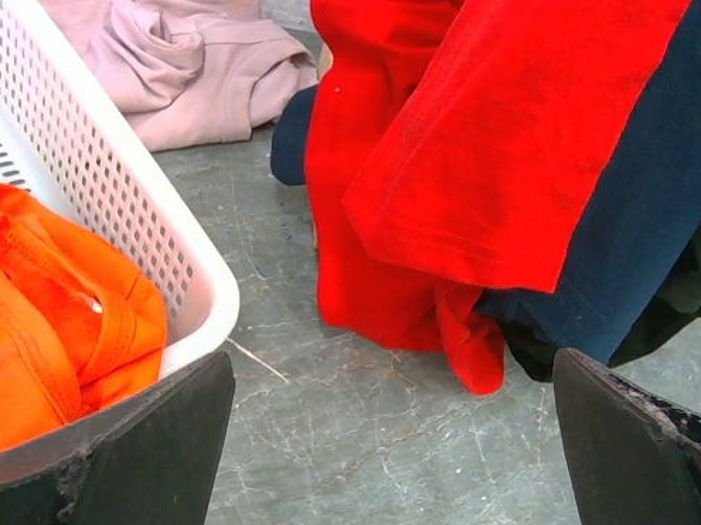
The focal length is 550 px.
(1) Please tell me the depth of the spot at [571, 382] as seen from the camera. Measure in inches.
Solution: 5in from the camera.
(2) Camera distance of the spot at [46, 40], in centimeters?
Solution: Looks like 38cm.
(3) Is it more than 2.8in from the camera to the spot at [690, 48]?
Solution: Yes
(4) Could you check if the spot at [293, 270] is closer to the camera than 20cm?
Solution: No
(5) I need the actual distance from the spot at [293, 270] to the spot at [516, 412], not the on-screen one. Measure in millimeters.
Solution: ~211mm
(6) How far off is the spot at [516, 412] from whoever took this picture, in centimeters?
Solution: It's 43cm away.
